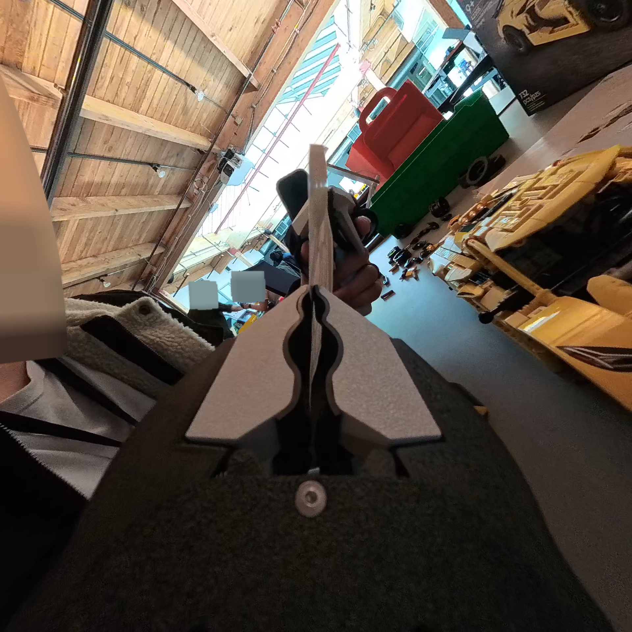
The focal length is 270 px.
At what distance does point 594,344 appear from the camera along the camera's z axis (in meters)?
0.098

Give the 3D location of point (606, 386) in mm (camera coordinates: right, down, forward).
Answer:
(98, 24, 89)

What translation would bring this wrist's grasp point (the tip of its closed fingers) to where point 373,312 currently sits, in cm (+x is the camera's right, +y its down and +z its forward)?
(9.6, 0.9, 29.0)

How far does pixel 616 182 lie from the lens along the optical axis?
0.154 metres

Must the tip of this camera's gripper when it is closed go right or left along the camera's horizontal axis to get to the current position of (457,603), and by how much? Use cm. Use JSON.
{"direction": "right", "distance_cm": 2.1}

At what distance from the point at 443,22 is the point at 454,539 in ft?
19.839

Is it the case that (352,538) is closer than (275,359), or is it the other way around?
(352,538)

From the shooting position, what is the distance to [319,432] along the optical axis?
250 millimetres

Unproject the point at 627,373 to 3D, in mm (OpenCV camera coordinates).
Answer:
(103, 19, 87)

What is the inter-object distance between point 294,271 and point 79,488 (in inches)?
109.86

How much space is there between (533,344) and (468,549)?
141mm

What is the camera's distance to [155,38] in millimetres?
2841

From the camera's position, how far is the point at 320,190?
5.59 inches

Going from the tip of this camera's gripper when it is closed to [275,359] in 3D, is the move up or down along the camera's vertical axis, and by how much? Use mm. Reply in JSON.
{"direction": "down", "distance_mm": 30}

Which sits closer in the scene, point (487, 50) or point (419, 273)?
point (419, 273)

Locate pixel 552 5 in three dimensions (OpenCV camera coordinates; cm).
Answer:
(30.1, -39.6, 33.8)

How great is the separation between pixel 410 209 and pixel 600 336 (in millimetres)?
552

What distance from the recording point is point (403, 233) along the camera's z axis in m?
0.585

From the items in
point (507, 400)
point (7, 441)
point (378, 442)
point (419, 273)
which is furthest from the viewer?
point (419, 273)

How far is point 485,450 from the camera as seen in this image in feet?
0.201

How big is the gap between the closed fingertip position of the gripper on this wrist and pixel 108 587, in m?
0.129

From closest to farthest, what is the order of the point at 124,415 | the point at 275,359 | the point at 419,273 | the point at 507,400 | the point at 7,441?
1. the point at 275,359
2. the point at 507,400
3. the point at 7,441
4. the point at 124,415
5. the point at 419,273

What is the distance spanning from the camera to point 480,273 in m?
0.228

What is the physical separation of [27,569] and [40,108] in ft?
12.382

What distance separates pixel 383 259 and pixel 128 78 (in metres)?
4.026

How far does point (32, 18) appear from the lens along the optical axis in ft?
6.578

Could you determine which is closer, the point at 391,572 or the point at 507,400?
the point at 391,572
